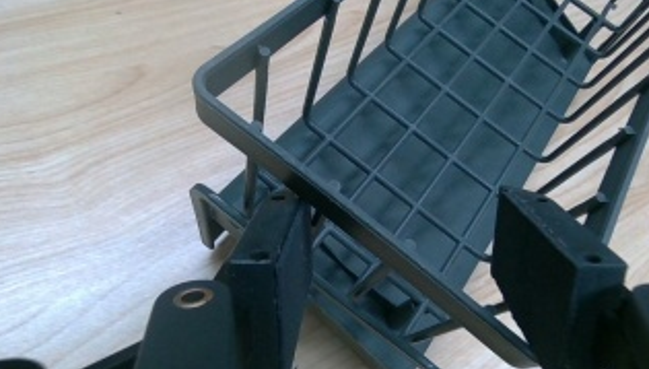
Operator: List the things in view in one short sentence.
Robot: A dark wire rack with a solid tray beneath it, a light wood-grain surface and black gripper fingers are in view.
Operator: Please verify whether the lens is less than 9 centimetres from the basket at <460, 104>. (Y/N)
Robot: N
Operator: Tell me the distance from the viewpoint to the surface at <376, 165>. No need to be exact. Say it as you would aloud.
Robot: nineteen centimetres
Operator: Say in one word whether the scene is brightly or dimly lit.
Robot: Brightly
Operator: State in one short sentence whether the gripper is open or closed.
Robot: The gripper is open.
